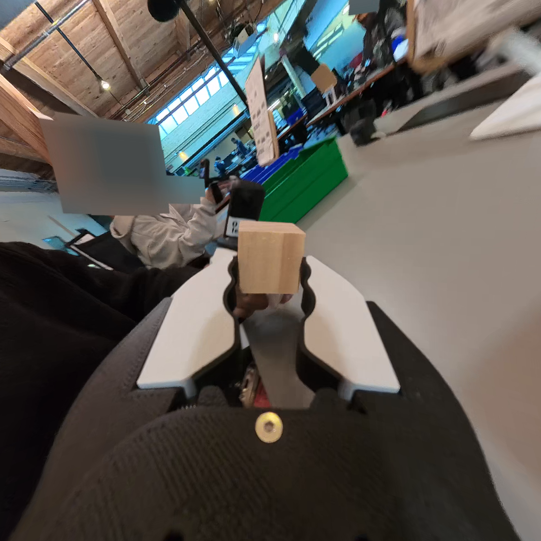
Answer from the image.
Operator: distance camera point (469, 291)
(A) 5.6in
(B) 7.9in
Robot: B
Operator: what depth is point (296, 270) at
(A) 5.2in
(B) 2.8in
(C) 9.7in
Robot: A
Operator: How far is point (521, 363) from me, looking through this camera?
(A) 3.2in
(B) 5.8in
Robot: B
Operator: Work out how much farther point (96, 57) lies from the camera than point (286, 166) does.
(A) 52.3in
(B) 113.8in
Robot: B
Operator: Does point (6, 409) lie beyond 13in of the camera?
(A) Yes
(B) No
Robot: B
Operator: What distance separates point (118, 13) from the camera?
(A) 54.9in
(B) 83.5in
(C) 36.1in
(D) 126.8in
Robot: D
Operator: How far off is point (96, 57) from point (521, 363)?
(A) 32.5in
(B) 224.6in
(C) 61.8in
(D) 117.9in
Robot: B
